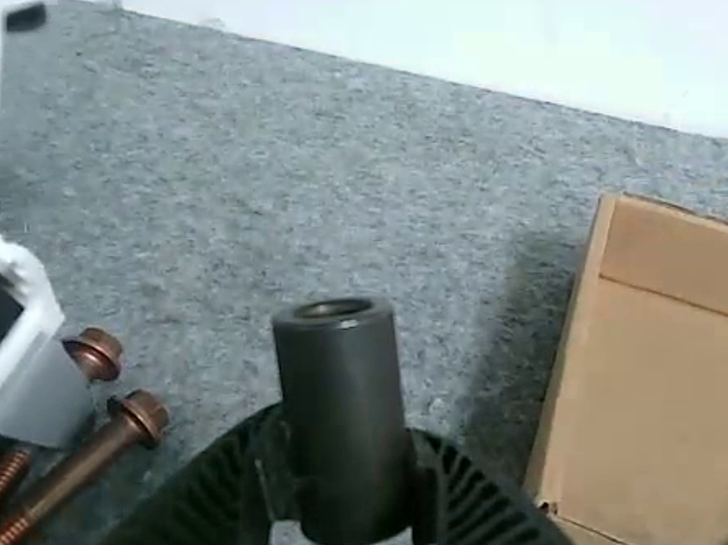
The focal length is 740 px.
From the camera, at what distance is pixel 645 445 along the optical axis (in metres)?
0.249

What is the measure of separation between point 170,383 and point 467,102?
0.833 feet

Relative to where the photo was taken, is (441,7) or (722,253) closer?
(722,253)

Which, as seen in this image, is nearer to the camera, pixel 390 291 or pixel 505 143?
pixel 390 291

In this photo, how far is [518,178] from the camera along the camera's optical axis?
373 mm

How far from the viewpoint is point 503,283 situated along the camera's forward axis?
0.308m

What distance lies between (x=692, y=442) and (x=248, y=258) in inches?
7.08

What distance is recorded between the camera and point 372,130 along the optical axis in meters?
0.390

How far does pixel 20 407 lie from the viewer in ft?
0.593

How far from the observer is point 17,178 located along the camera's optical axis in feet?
1.067

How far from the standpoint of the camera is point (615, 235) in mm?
299

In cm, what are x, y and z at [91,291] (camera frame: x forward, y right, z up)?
(27.8, -10.0, -0.7)

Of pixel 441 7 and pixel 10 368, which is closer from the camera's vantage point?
pixel 10 368

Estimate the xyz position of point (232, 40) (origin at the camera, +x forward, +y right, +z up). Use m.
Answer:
(0.450, -0.078, 0.138)

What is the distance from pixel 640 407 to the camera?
0.859ft

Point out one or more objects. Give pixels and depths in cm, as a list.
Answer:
- upright black sleeve [336,411]: 10.4 cm

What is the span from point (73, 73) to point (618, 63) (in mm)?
297

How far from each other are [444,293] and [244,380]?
91 mm
